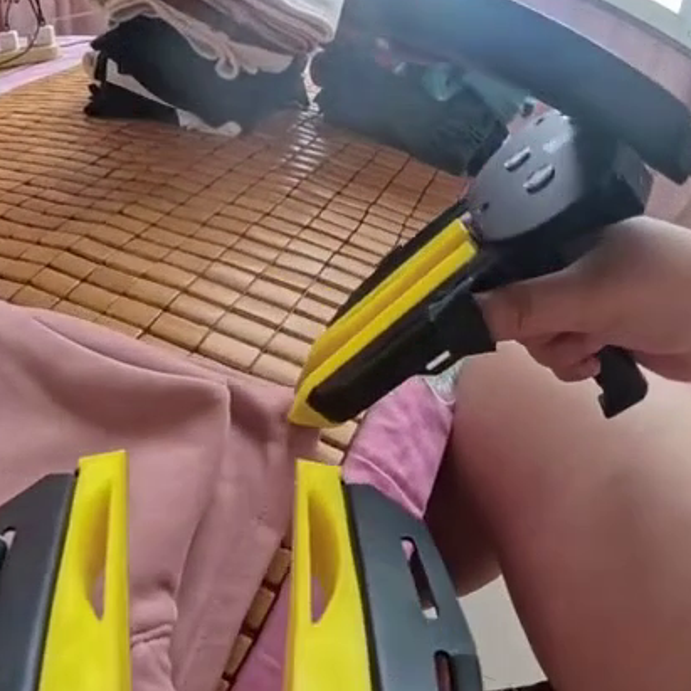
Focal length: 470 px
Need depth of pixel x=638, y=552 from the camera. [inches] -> About 9.8 inches from the camera.
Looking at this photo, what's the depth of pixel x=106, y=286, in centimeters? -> Maybe 40.1 centimeters.
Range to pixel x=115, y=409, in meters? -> Looks like 0.259 meters.
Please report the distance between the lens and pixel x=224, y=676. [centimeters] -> About 20.7 centimeters from the camera.
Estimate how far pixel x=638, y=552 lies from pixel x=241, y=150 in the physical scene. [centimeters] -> Roughly 66.6 centimeters in a straight line.
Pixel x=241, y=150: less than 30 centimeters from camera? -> No
